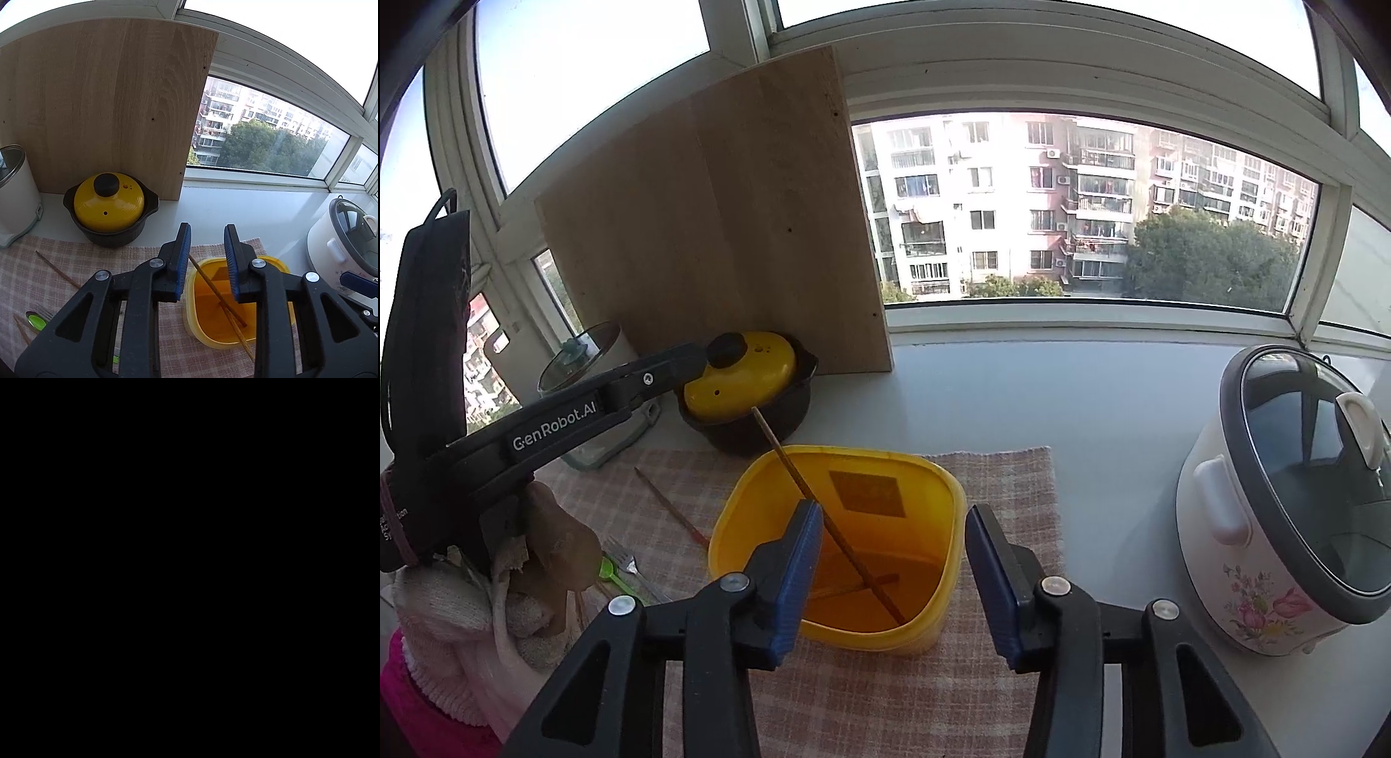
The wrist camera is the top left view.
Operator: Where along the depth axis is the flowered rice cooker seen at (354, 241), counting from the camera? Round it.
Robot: around 0.26m
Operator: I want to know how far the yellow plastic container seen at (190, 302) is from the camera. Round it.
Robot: around 0.17m
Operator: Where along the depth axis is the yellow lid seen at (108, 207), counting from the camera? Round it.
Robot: around 0.29m
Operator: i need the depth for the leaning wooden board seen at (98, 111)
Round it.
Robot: around 0.30m
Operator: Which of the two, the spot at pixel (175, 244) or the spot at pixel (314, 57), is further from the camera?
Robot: the spot at pixel (314, 57)
